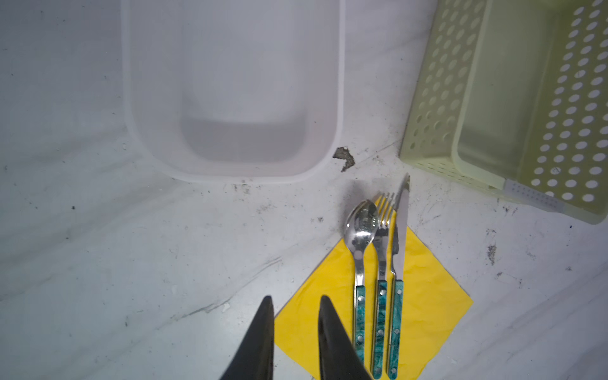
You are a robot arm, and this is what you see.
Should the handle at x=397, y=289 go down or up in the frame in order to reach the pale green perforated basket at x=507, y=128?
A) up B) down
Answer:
A)
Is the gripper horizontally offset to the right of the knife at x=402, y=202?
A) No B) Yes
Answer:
A)
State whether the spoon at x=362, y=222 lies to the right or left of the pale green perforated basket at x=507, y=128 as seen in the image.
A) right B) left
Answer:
B)
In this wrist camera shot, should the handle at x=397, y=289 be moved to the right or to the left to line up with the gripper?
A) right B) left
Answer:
B)
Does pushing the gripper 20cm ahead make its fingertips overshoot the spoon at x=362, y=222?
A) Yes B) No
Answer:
A)
